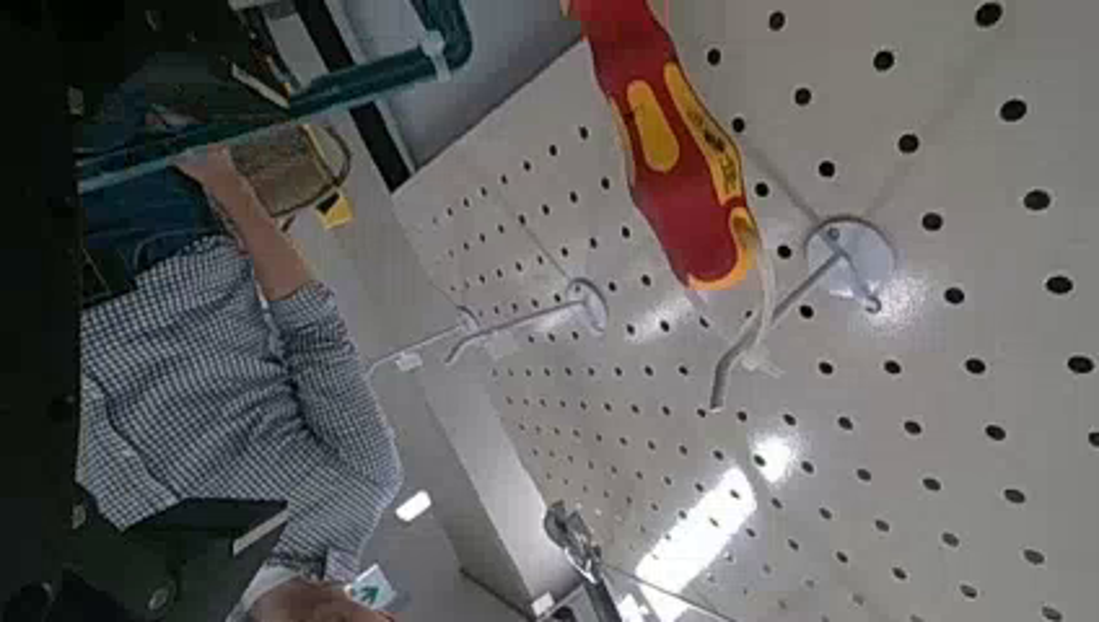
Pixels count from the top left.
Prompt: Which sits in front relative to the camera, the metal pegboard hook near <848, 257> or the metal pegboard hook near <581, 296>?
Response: metal pegboard hook near <848, 257>

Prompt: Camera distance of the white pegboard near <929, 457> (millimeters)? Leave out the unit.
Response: 235

